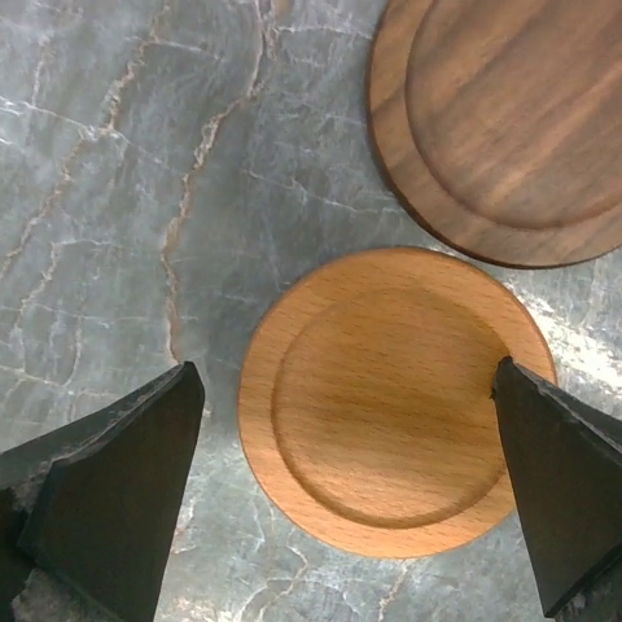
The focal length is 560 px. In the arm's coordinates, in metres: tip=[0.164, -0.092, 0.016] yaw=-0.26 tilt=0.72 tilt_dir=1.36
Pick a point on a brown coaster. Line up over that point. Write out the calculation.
Brown coaster: pixel (544, 100)
Where the gripper would land: (348, 372)
Gap right in the image ≈ 0.050 m
Gap up in the image ≈ 0.070 m
Image right, in the arm's axes = (cos(yaw), sin(yaw)) = (cos(-0.26), sin(-0.26)) = (0.966, -0.257)
Image up, in the arm's axes = (-sin(yaw), cos(yaw)) = (0.257, 0.966)
Move = gap right · image right + gap up · image up = 0.050 · (0.966, -0.257) + 0.070 · (0.257, 0.966) = (0.066, 0.055) m
New position = tip + move = (0.164, -0.092) + (0.066, 0.055) = (0.230, -0.037) m
Distance to move = √(0.066² + 0.055²) = 0.086 m
Lined up to begin with (within 0.02 m)? 0.086 ≥ 0.02, so no
